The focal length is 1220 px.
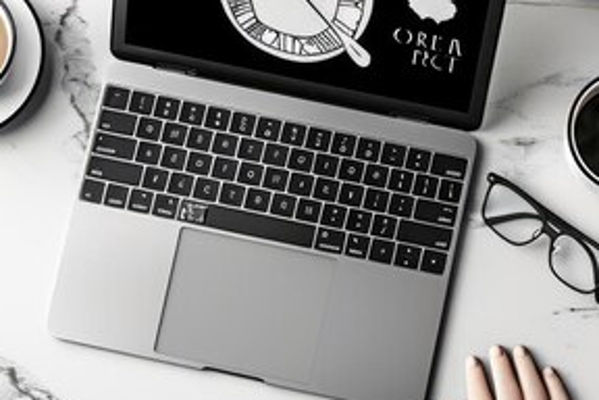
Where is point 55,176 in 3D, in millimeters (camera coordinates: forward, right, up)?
(1107, -223, 22)

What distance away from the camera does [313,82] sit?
1.08 m

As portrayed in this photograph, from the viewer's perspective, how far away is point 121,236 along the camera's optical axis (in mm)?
1098

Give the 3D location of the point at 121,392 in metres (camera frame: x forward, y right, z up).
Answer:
(1.10, -0.16, -0.17)

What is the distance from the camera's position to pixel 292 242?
1.09 m

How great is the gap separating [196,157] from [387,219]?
0.59ft

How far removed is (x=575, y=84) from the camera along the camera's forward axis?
1118mm

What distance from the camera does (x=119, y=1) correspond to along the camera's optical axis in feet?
3.50

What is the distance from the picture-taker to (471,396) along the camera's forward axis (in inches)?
43.3

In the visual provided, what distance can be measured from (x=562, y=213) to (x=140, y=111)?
0.39 metres

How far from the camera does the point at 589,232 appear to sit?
1.11 metres

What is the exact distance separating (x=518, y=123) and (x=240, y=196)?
262mm

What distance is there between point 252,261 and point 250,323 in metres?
0.06

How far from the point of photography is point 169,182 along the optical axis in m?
1.10

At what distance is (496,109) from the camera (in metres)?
1.11

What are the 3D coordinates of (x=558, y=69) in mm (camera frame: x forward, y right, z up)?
(1119, 237, 119)

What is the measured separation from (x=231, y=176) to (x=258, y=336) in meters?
0.14

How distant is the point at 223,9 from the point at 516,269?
1.15 ft
